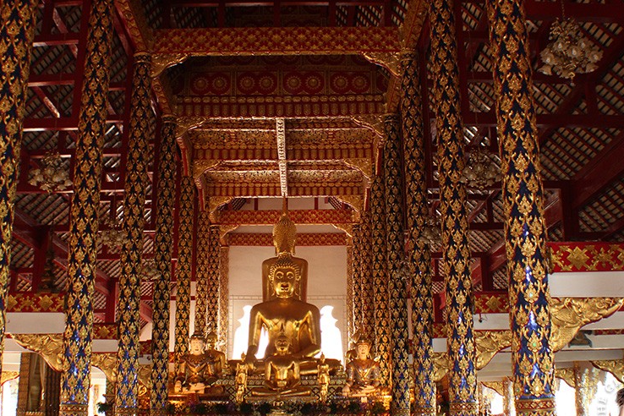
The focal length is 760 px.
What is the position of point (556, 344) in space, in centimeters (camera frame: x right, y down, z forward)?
(239, 133, 746)

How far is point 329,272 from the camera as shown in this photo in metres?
27.7

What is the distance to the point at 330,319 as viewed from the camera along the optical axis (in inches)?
1079

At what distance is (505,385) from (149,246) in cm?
1341

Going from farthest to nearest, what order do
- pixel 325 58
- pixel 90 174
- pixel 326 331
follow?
pixel 326 331 > pixel 325 58 > pixel 90 174

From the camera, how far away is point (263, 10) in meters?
17.5

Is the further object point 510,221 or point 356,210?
point 356,210

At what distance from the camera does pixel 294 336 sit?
52.8ft

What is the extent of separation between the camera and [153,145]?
56.4ft

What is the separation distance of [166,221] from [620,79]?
818cm

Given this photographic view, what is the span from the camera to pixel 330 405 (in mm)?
12541

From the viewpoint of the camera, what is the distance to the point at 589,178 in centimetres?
1411

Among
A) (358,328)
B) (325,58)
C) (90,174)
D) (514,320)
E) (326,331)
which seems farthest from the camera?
(326,331)

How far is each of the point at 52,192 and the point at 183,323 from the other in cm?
480

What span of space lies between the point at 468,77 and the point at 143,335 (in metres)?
23.7

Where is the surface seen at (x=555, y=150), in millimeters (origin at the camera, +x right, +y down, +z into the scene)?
(4915, -1173, 15406)

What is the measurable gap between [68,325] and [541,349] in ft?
17.7

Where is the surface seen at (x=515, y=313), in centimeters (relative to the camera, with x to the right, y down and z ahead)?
(178, 92, 669)

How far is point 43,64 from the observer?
13949mm

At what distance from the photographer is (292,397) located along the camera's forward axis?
42.3 ft

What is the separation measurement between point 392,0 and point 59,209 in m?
9.89

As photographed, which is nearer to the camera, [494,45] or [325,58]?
[494,45]

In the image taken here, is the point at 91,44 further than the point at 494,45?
Yes
